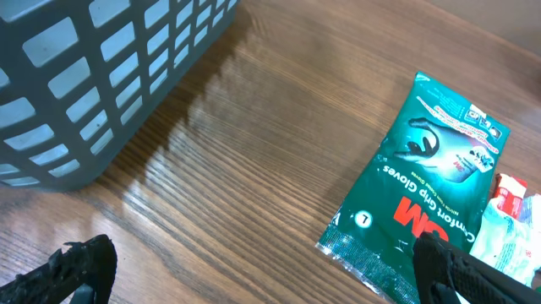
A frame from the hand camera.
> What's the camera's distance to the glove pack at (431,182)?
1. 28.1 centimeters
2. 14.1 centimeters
1. 28.1 centimeters
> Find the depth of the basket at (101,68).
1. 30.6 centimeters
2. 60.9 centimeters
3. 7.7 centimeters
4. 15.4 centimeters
4. 15.4 centimeters
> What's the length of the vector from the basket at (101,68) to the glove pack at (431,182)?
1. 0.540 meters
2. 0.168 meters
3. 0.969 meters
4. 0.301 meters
4. 0.301 meters
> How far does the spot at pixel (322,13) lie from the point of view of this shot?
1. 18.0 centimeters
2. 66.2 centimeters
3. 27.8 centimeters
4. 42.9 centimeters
4. 42.9 centimeters
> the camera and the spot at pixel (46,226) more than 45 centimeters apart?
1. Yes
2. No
2. No
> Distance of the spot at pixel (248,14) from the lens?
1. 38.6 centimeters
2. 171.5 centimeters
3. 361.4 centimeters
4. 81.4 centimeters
1. 38.6 centimeters
